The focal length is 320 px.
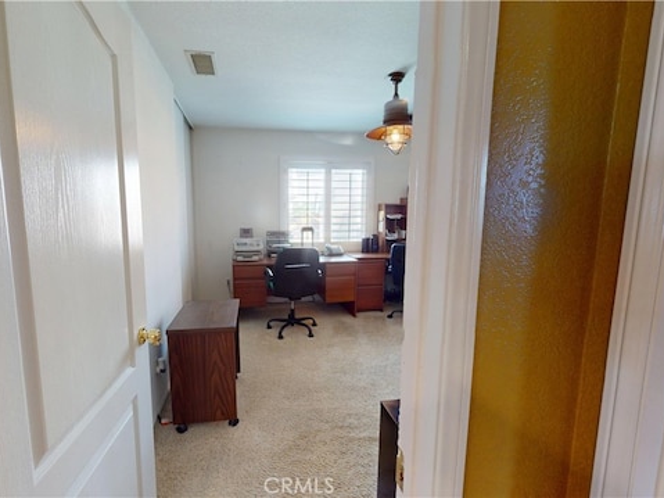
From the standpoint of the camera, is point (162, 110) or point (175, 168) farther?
point (175, 168)

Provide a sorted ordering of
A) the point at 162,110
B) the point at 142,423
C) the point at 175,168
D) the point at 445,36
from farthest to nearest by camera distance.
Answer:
the point at 175,168, the point at 162,110, the point at 142,423, the point at 445,36

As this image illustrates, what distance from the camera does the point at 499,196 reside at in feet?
1.67

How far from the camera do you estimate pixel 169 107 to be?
7.65 feet

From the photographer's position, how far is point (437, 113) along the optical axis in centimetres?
48

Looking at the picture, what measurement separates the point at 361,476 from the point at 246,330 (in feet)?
6.91

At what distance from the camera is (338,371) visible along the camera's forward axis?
2.70 meters

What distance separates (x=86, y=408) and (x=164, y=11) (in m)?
1.84

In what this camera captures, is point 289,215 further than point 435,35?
Yes

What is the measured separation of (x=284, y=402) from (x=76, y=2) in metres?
2.28

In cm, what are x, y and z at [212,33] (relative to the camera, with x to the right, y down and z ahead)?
(-70, -124, 176)

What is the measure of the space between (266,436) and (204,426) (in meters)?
0.41

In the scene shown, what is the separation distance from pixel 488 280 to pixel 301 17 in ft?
5.81

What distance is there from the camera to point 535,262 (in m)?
0.55

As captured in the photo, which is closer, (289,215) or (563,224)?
(563,224)

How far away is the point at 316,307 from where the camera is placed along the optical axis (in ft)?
14.1

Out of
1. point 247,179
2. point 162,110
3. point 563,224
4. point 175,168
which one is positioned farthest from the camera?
point 247,179

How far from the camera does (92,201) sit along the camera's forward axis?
71 cm

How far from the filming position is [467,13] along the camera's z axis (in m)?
0.45

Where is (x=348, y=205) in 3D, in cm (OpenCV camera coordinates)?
(18, -58, 439)

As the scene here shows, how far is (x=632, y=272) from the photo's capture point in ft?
1.83

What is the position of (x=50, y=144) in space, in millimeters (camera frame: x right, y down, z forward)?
(-561, -206, 564)

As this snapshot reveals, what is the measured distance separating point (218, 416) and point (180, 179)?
218 centimetres
